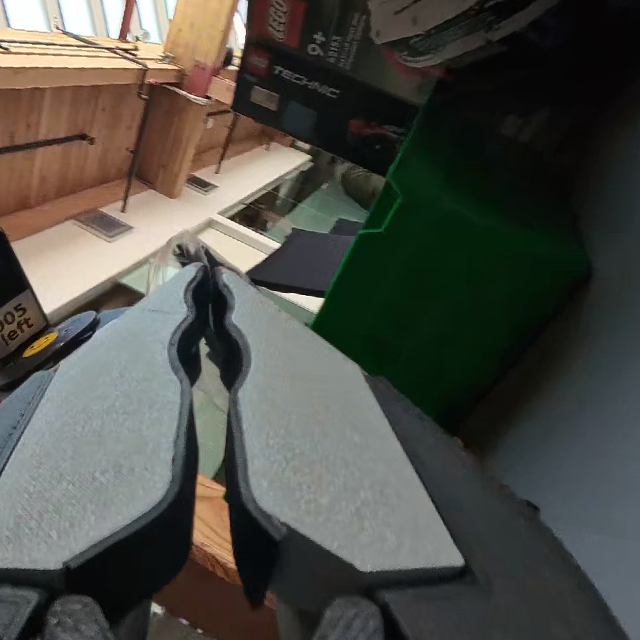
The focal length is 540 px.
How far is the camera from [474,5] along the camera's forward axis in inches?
14.38

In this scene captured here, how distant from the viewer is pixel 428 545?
0.234 ft

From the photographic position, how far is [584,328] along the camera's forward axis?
25.6cm

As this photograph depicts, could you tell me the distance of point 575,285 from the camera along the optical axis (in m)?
0.277

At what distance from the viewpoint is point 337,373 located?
9.8 cm

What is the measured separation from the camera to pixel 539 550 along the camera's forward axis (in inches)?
2.91

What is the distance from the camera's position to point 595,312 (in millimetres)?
255

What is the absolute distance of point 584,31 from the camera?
0.360 m

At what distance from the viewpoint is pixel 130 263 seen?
4185 millimetres
